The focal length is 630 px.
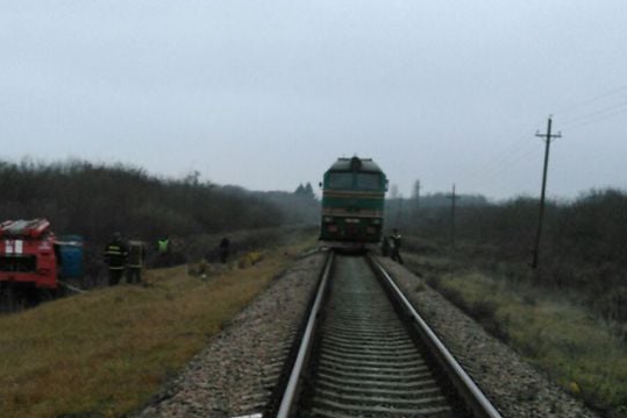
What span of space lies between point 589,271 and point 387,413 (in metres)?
31.1

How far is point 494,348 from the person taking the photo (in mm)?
9021

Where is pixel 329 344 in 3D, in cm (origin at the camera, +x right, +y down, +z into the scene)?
(22, 179, 835)

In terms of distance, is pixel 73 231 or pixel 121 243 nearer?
pixel 121 243

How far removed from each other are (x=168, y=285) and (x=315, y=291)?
8.84 metres

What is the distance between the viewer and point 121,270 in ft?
63.9

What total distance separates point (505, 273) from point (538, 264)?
24.4ft

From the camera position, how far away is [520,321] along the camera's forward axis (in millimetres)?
13160

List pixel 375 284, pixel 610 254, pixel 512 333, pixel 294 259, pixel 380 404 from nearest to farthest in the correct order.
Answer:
pixel 380 404 < pixel 512 333 < pixel 375 284 < pixel 294 259 < pixel 610 254

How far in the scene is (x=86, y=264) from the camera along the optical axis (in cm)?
3132

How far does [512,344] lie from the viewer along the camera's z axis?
32.8ft

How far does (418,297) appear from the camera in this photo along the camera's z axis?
13.7 m

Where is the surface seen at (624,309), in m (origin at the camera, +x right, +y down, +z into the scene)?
(9.71, 3.14, 20.05)

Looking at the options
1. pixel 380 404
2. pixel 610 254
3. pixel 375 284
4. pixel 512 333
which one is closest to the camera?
pixel 380 404

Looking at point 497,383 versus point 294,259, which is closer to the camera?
point 497,383

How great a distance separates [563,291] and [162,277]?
1594 centimetres

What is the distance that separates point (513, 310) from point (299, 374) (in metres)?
10.2

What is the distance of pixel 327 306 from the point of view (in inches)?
455

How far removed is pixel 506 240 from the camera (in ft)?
183

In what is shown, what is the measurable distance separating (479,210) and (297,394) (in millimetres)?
70141

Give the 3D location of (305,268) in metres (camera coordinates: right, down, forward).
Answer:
(-0.25, 1.81, 19.10)

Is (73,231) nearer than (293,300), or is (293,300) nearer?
(293,300)

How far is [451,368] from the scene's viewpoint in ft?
21.4
